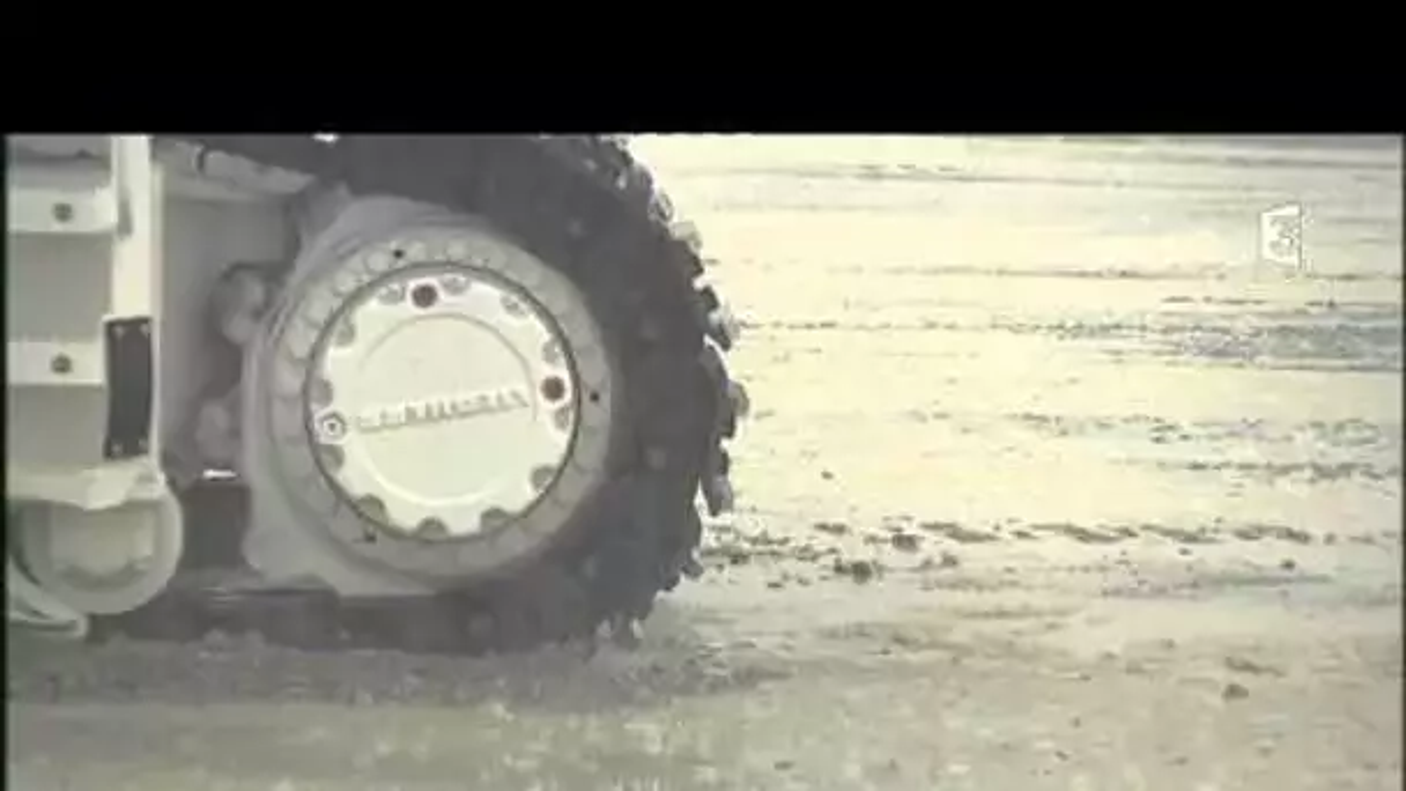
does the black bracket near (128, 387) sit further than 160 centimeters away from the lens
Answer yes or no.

Yes

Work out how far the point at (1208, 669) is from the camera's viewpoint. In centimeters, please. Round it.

372 centimeters

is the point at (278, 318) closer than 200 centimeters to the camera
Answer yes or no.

No

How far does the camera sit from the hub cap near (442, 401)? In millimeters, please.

3710 millimeters

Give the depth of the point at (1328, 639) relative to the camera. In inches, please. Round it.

146 inches

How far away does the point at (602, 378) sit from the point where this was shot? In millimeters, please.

3780 millimeters

